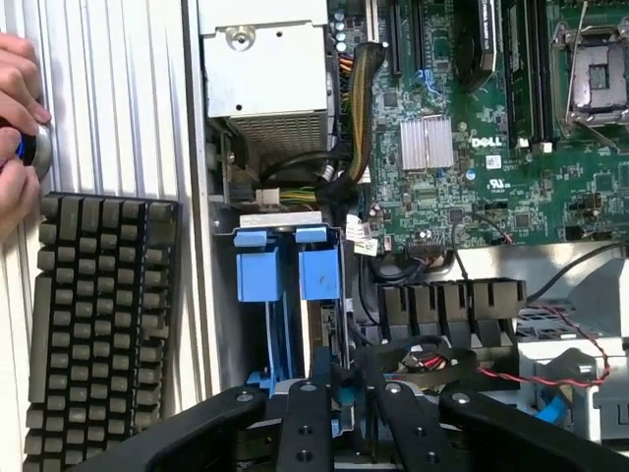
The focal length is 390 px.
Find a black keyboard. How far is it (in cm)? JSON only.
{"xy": [105, 258], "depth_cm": 34.0}
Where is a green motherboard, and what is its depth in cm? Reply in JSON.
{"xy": [546, 179], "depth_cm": 34.1}
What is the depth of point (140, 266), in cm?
34.6
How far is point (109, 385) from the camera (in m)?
0.35
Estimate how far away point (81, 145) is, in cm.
37.7
